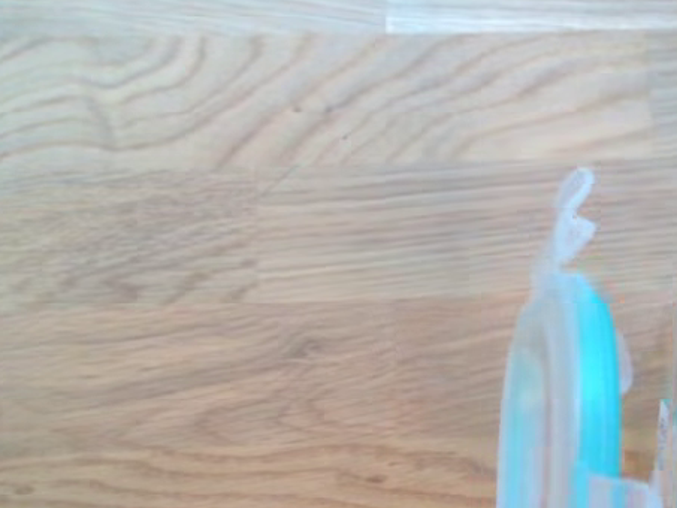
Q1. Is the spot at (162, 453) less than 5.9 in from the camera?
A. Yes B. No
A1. B. No

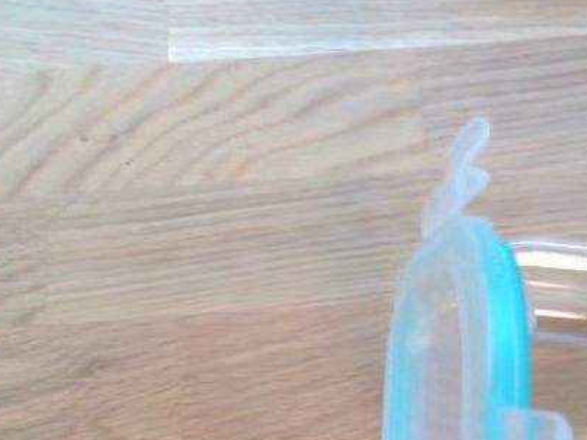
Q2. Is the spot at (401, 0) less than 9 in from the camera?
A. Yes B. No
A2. B. No

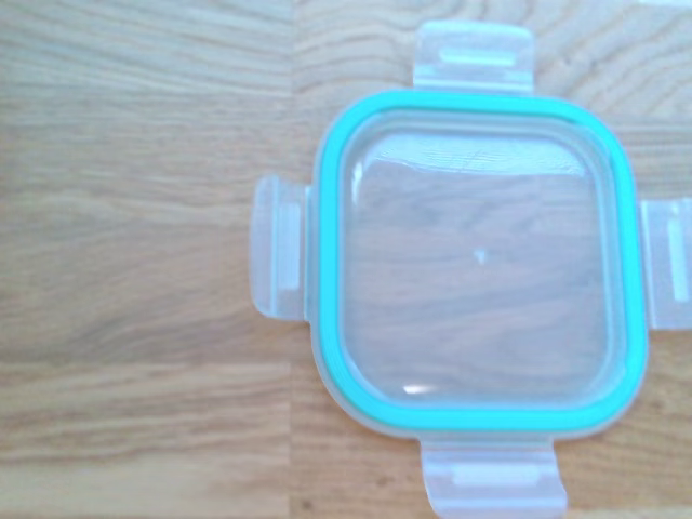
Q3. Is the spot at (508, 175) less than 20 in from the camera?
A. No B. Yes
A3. B. Yes

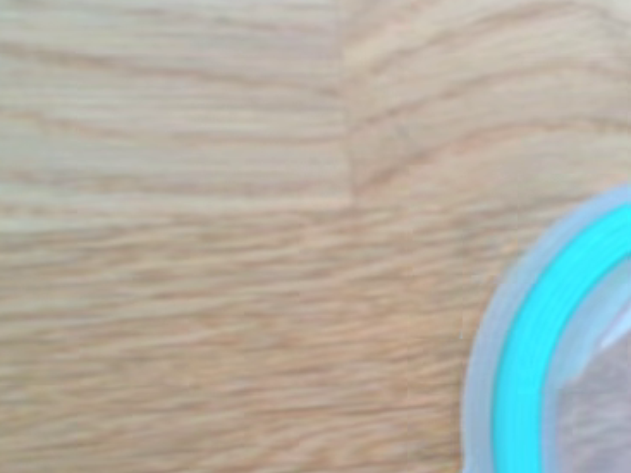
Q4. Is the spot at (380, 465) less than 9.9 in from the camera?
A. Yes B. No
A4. A. Yes

